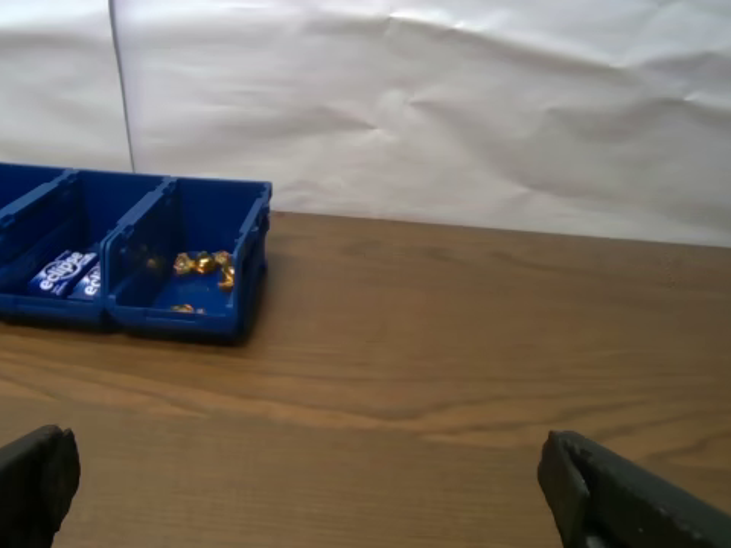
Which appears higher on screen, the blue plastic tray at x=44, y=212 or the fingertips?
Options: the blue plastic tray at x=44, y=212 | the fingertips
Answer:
the blue plastic tray at x=44, y=212
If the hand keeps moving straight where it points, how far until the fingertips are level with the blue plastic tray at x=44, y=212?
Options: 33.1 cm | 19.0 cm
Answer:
33.1 cm
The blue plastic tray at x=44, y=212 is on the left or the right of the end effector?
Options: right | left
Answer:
left
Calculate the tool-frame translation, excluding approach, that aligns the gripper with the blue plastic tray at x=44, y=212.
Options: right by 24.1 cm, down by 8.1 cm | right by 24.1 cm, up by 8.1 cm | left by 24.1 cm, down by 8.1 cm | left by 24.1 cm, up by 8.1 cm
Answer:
left by 24.1 cm, down by 8.1 cm
